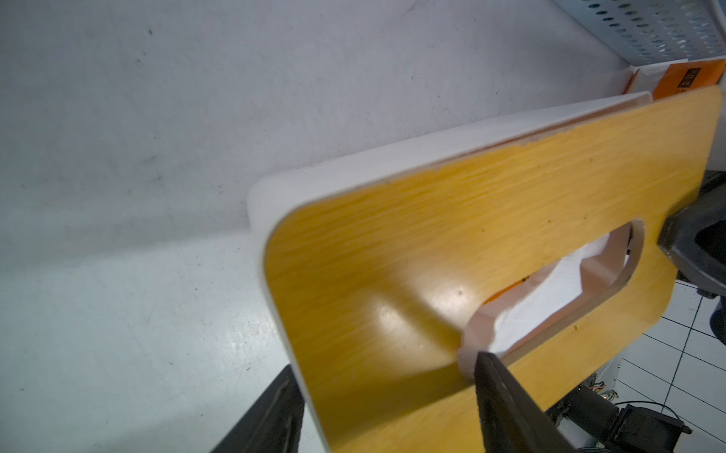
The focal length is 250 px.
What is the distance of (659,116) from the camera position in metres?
0.101

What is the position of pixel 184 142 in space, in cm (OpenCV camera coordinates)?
(-8.4, -3.5, 11.2)

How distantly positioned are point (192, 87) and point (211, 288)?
8.9cm

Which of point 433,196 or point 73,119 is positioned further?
point 73,119

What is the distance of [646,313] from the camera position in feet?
0.476

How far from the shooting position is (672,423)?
36.0 cm

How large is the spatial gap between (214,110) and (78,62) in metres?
0.042

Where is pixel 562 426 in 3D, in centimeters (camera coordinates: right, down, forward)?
(33.2, 33.1, 45.4)

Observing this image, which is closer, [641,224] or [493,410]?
[493,410]

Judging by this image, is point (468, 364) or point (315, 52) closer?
point (468, 364)

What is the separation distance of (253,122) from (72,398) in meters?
0.141

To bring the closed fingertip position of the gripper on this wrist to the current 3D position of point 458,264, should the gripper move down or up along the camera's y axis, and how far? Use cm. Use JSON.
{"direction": "up", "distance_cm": 4.0}

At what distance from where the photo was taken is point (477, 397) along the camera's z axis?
0.315 ft

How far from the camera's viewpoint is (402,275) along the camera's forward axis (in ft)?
0.219

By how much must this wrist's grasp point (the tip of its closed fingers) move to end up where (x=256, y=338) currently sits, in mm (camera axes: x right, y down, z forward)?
(-70, 11, 55)

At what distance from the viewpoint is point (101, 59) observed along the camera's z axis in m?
0.095

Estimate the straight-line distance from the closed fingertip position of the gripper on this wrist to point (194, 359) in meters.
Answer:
0.106

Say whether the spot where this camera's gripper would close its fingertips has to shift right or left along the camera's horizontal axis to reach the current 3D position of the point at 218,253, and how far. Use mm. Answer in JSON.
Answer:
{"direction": "left", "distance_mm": 80}

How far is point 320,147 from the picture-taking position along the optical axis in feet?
0.469

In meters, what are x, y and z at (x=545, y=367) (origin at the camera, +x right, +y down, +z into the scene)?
(0.073, 0.057, 0.111)

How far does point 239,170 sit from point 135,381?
108 millimetres

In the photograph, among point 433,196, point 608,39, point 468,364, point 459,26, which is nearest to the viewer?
point 433,196

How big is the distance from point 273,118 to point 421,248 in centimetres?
10.4

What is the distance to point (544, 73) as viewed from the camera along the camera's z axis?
22.9 centimetres

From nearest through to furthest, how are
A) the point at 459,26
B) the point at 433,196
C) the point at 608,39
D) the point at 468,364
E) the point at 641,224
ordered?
the point at 433,196 < the point at 468,364 < the point at 641,224 < the point at 459,26 < the point at 608,39

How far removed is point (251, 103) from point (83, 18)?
56 mm

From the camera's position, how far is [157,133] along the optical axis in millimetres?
107
